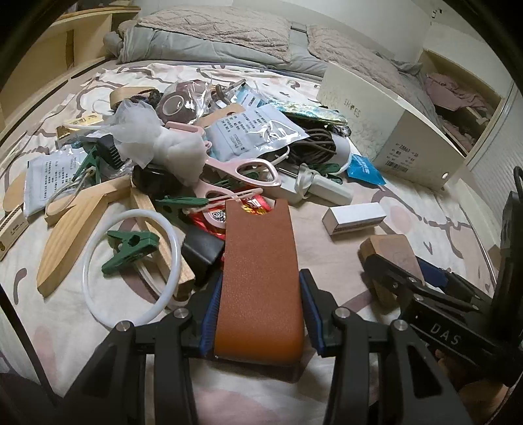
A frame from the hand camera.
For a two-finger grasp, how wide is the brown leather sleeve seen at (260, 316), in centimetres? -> 4.1 centimetres
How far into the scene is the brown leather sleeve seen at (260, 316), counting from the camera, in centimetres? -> 9.2 centimetres
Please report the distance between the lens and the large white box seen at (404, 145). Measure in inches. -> 9.4 inches
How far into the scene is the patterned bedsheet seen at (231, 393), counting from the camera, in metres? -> 0.088 metres
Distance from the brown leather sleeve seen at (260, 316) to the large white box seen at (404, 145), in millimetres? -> 319 millimetres
